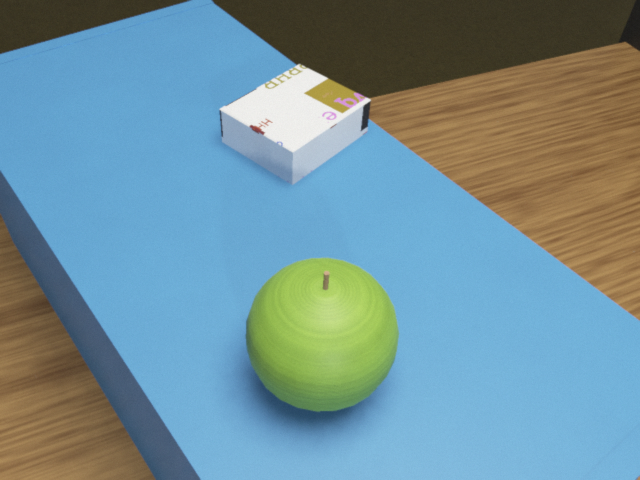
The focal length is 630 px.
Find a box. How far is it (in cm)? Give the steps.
Pixel: (294, 122)
Endpoints: (244, 155), (341, 86)
Size in pixels = √((341 - 244)² + (155 - 86)²) = 119 px
True size ≈ 8.8 cm
Depth = focal length × true size / size in pixels = 630 × 8.8 / 119 = 46.6 cm
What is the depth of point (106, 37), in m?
0.553
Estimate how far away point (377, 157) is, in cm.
45.2
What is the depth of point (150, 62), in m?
0.528
